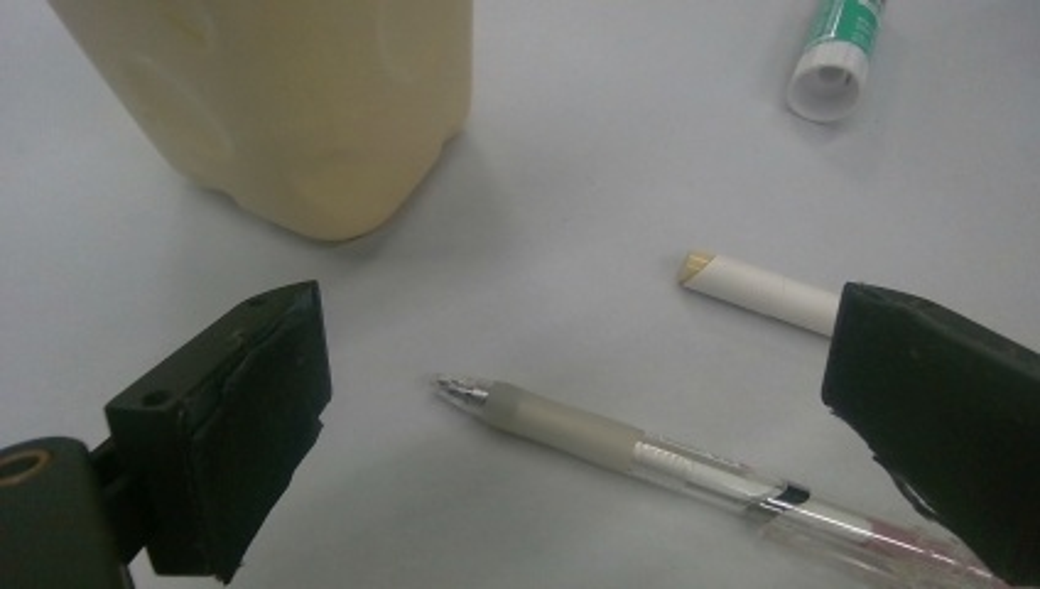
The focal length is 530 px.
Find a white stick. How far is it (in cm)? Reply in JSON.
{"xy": [719, 276], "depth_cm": 15.8}
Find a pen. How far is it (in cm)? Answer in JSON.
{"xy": [908, 558], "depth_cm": 12.1}
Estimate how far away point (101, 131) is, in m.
0.185
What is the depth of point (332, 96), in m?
0.116
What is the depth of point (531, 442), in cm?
13.9
